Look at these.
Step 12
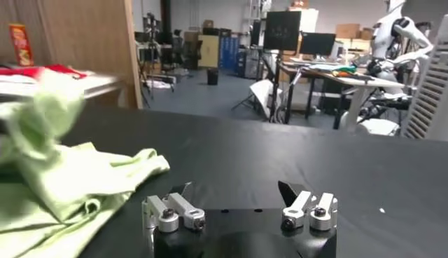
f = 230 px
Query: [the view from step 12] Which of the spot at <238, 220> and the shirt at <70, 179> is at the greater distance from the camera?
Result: the shirt at <70, 179>
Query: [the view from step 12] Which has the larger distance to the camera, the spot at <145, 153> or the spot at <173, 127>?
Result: the spot at <173, 127>
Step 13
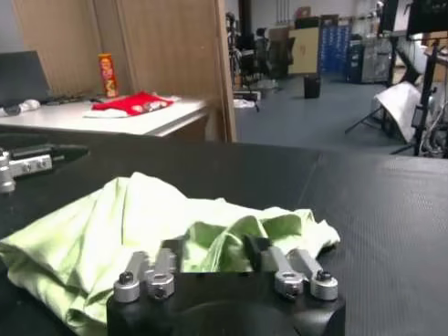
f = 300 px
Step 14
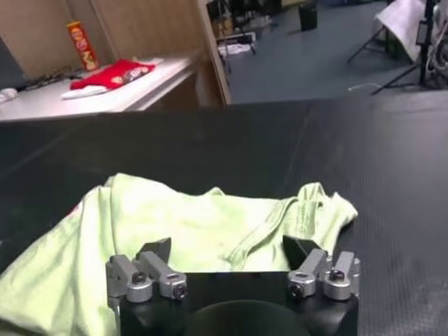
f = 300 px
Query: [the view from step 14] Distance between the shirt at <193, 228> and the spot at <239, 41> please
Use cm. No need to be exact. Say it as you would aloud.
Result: four hundred ninety-eight centimetres
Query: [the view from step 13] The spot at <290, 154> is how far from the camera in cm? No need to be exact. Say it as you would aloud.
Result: fifty-six centimetres
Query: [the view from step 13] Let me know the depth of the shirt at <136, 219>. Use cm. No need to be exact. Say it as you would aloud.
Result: twenty-seven centimetres
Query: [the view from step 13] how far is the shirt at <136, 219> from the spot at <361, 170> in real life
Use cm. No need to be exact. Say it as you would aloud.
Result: thirty-six centimetres
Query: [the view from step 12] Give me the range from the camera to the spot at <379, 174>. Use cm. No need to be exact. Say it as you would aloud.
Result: thirty-eight centimetres
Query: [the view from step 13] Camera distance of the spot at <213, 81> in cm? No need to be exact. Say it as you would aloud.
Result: one hundred fifty-three centimetres
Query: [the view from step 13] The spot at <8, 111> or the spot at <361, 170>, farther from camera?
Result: the spot at <8, 111>
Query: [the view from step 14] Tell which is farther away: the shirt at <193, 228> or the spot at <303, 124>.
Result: the spot at <303, 124>
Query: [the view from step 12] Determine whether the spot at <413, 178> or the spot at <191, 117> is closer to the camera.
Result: the spot at <413, 178>
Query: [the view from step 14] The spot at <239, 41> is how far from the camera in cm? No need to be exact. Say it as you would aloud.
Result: four hundred eighty centimetres
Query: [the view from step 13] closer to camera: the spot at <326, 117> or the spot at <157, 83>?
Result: the spot at <157, 83>
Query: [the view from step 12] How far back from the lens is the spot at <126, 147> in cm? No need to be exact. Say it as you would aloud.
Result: forty-three centimetres
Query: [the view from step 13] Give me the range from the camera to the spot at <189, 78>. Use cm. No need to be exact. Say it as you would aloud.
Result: one hundred fifty-four centimetres
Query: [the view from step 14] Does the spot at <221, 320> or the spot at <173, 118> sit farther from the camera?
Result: the spot at <173, 118>
